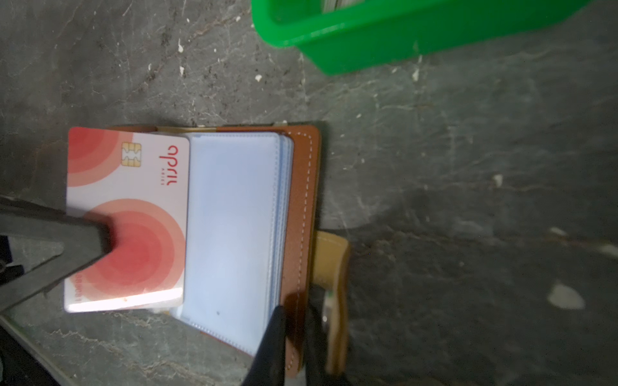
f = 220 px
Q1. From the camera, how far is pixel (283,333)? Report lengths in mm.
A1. Somewhere near 79 mm.

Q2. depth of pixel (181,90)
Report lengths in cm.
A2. Depth: 12.8 cm.

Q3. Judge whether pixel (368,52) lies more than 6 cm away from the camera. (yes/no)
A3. Yes.

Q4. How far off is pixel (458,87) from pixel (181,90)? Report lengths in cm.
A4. It's about 13.7 cm.

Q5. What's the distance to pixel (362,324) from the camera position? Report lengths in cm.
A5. I'd say 8.8 cm.

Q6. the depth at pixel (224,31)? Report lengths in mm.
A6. About 115 mm from the camera.

